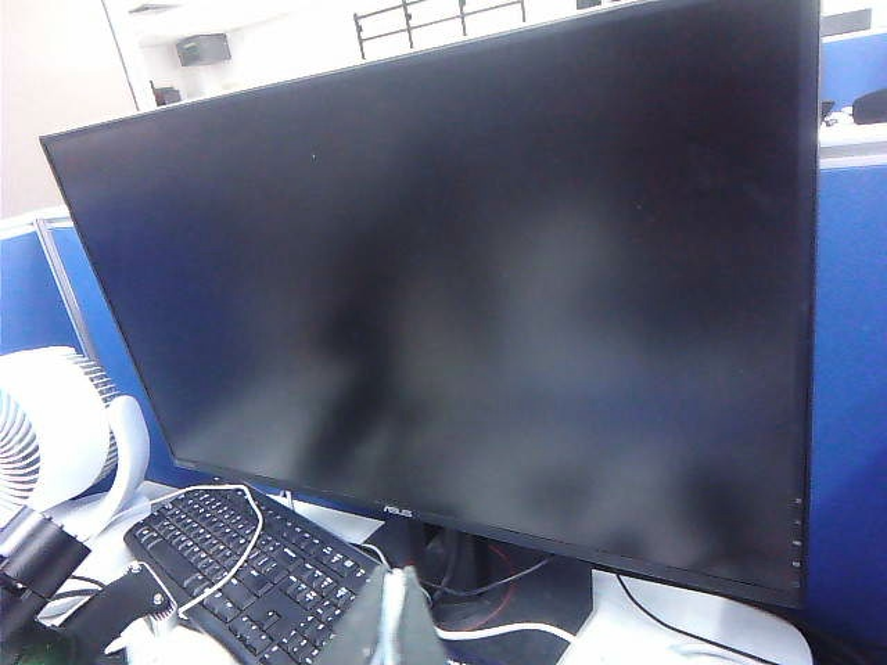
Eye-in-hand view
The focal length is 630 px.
[request] Do we move right or left to line up with the monitor @ (x=481, y=287)?
[reply] Right.
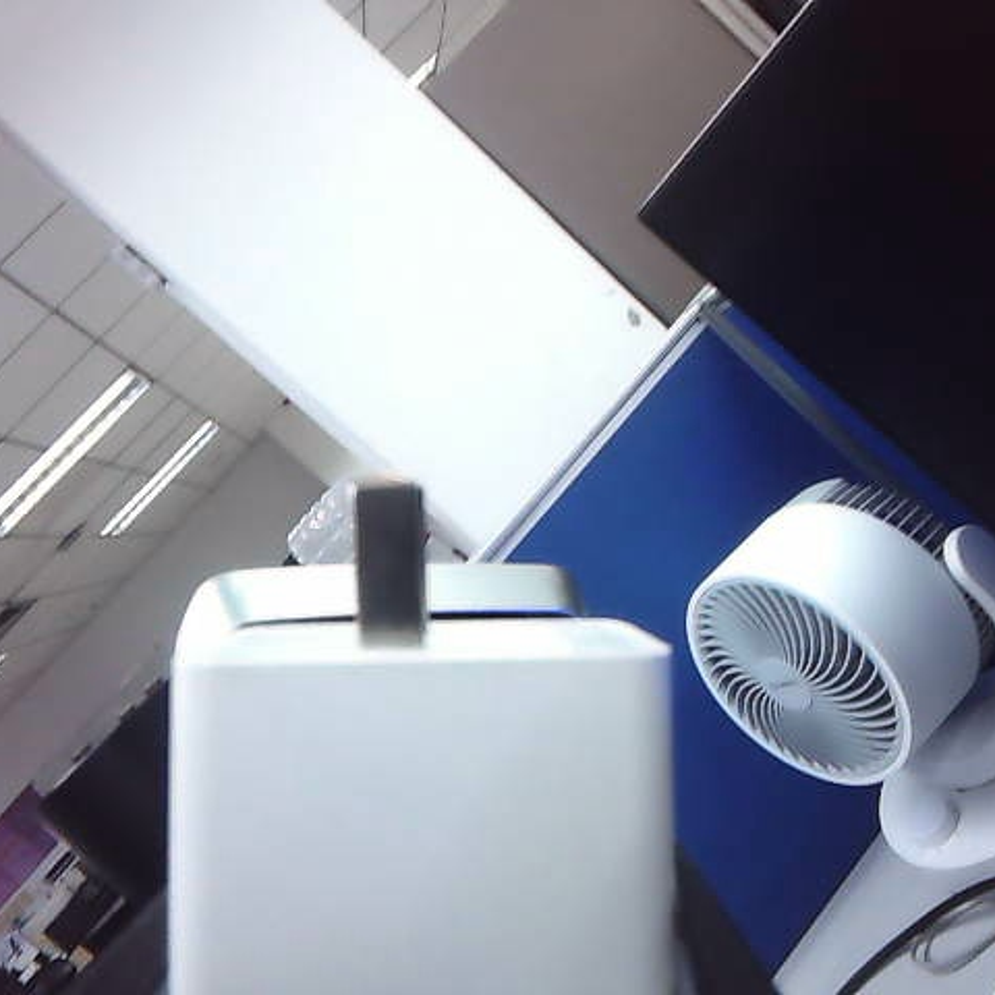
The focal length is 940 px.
[request] Do we move right or left to line up with the monitor @ (x=929, y=191)?
[reply] Right.
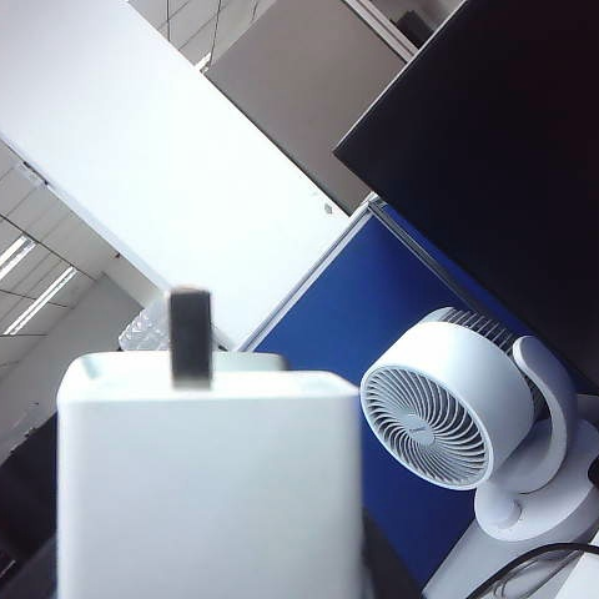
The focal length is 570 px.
[request] Do we move right or left to line up with the monitor @ (x=516, y=142)?
[reply] Right.
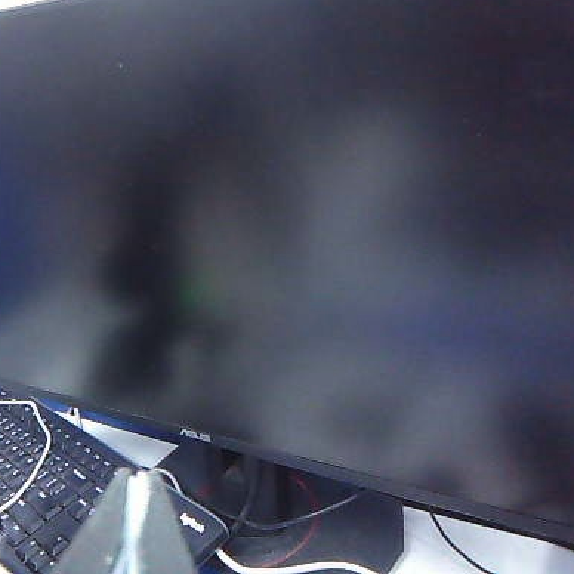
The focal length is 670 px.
[request] Do we move right or left to line up with the monitor @ (x=306, y=207)?
[reply] Right.
